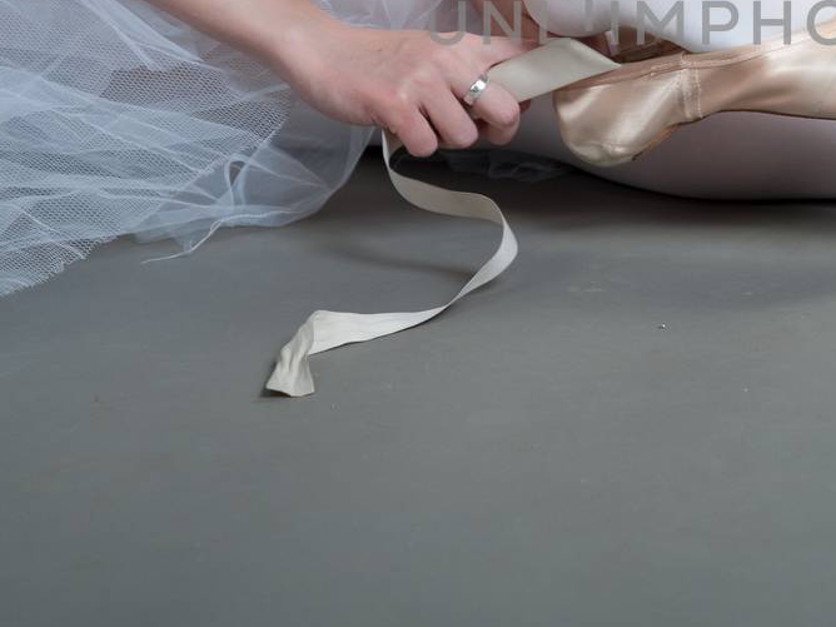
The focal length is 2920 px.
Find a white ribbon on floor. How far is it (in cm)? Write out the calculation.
Location: (439, 202)
Endpoints: (295, 393), (583, 45)
Apparent size = √((583 - 295)² + (393 - 45)²) = 452 px
Actual size ≈ 25.4 cm
Distance from the camera = focal length · actual size / apparent size = 2920 · 25.4 / 452 = 164.1 cm
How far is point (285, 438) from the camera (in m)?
1.429
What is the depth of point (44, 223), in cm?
164.1
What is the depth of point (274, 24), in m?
1.633
